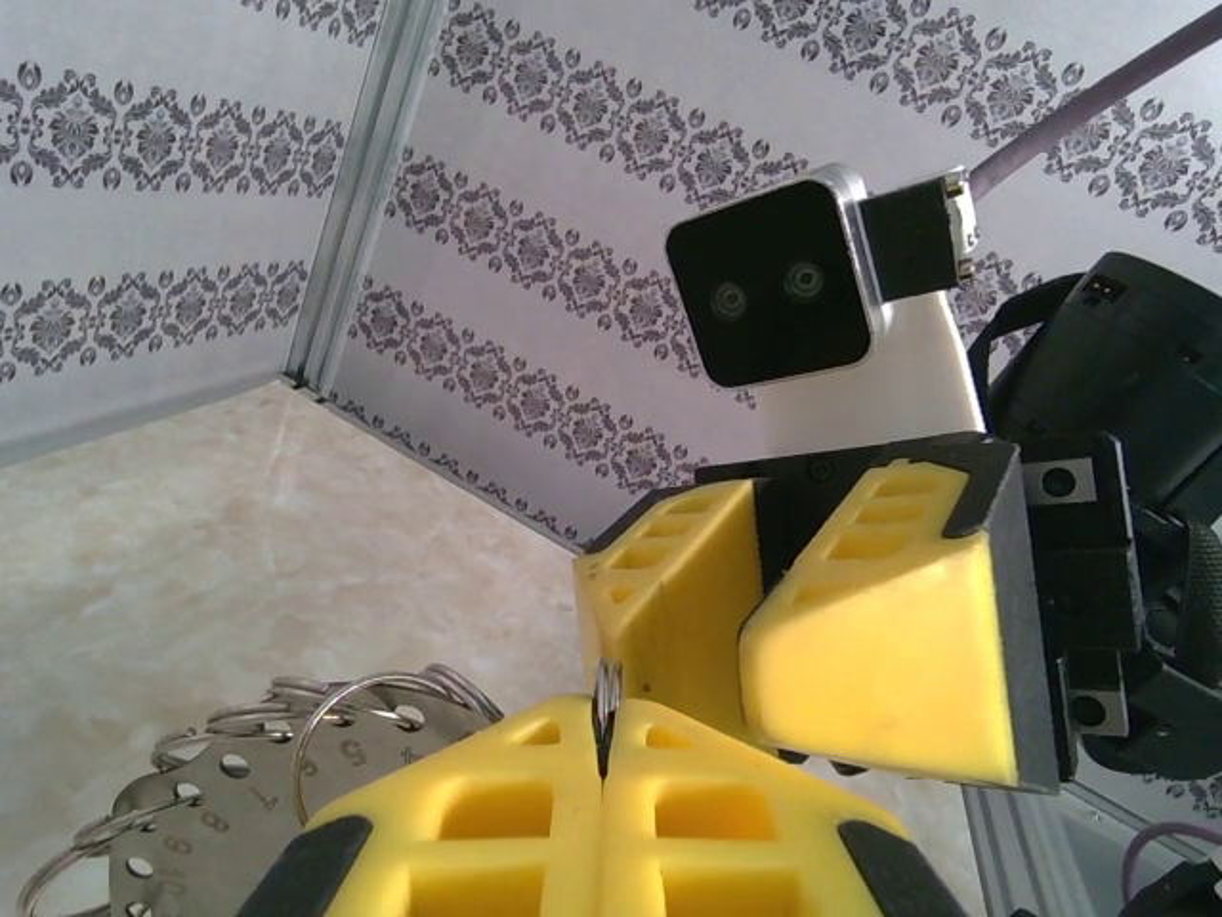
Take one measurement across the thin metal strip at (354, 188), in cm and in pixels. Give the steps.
True size ≈ 4.5 cm
Edges: (337, 183), (384, 198)
Size in the image = sqrt((384 - 337)^2 + (198 - 183)^2) = 49 px
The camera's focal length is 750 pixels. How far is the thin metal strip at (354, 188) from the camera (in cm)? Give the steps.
Distance = focal length * true size / size in the image = 750 * 4.5 / 49 = 68.9 cm
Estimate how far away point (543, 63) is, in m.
0.647
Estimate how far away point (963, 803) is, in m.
0.598
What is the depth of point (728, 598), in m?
0.143
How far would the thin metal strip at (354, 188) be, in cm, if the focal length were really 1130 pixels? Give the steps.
Distance = focal length * true size / size in the image = 1130 * 4.5 / 49 = 103.8 cm
